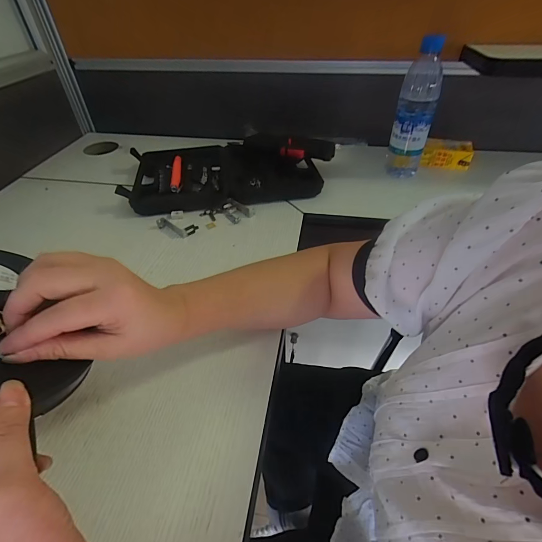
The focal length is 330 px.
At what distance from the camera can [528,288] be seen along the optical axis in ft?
0.693

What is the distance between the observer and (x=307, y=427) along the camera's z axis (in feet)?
1.711

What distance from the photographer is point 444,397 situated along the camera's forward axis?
0.246 m

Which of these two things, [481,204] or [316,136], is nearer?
[481,204]

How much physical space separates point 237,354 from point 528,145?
29.63 inches

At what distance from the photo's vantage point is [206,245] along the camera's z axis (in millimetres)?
500

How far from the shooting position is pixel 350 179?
2.096 feet

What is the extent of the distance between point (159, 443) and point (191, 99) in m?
0.703

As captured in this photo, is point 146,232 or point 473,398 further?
point 146,232

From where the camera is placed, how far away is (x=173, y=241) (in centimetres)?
51.2

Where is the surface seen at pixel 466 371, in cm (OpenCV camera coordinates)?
(14.1, 7.3, 23.6)

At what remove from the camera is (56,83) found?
748mm

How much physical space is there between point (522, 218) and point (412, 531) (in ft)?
0.718

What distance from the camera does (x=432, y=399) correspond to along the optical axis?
0.831ft

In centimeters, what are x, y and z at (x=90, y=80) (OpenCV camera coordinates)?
(-42.4, -44.8, 76.6)

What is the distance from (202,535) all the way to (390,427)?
0.553ft

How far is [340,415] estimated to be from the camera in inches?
20.28

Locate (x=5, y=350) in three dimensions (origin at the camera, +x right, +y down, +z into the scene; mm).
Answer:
(-164, 50, 202)

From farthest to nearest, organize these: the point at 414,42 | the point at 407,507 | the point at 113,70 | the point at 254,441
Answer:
the point at 113,70
the point at 414,42
the point at 254,441
the point at 407,507

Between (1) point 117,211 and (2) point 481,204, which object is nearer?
(2) point 481,204

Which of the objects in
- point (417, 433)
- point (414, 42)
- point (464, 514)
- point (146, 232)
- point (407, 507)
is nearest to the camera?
point (464, 514)

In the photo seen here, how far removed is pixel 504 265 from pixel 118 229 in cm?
52.5

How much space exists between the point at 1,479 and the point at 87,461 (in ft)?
0.478
